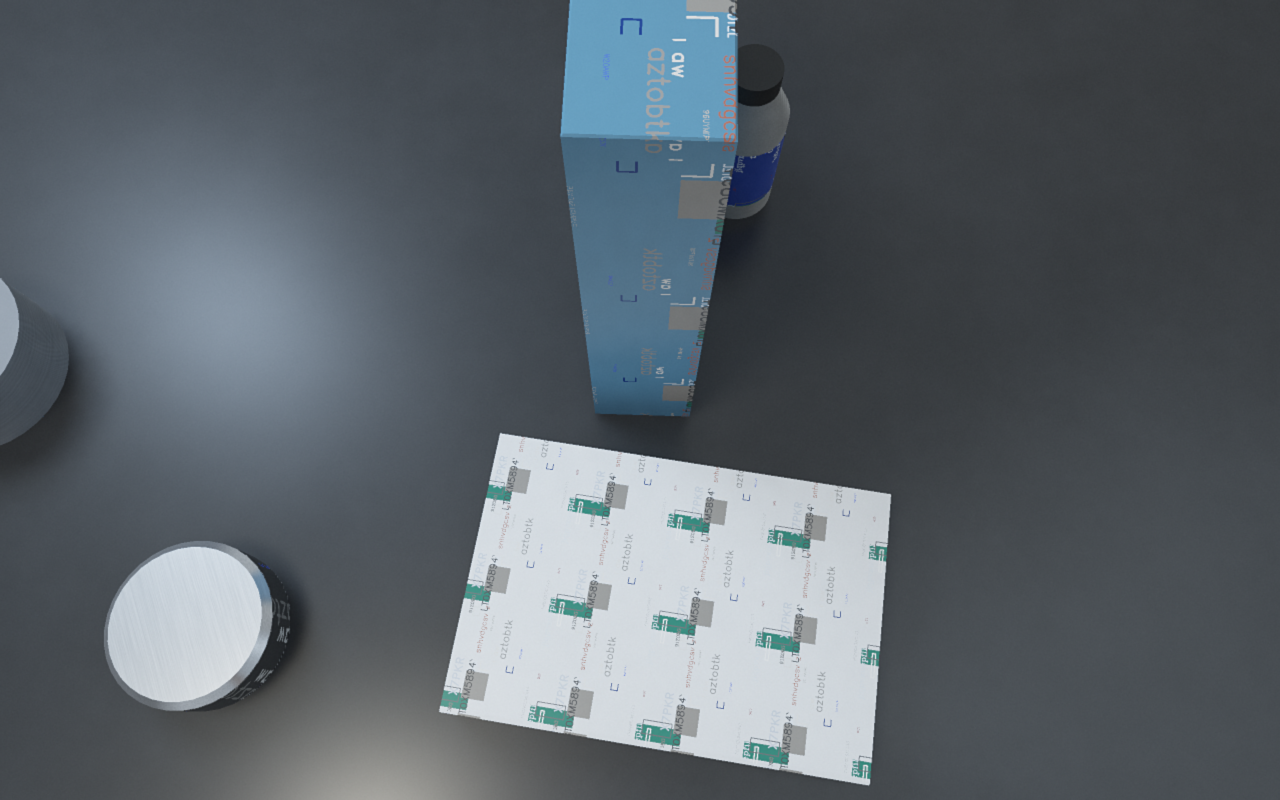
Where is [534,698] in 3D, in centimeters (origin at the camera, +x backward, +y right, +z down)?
(-46.2, -5.2, 14.8)

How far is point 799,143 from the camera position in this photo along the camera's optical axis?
611 mm

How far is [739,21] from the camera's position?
643 mm

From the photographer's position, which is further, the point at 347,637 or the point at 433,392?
the point at 433,392

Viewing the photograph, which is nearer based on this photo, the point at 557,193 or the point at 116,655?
the point at 116,655

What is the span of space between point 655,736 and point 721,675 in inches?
1.72

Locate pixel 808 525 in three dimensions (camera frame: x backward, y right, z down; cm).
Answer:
(-49.1, 8.9, 6.6)

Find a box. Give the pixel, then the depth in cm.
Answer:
[648, 187], 31.6 cm

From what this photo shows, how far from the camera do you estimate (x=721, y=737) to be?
456 mm

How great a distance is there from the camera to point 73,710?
1.616 ft

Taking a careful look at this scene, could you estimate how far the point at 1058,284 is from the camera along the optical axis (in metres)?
0.578

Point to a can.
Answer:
(196,627)

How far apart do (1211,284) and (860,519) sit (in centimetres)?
28.7

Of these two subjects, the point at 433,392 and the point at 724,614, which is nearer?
the point at 724,614

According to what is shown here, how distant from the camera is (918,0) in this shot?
650 millimetres

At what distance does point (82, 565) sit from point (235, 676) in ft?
0.419

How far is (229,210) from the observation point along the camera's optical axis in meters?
0.592

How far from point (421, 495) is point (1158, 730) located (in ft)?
1.369

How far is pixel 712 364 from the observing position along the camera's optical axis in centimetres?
55.9
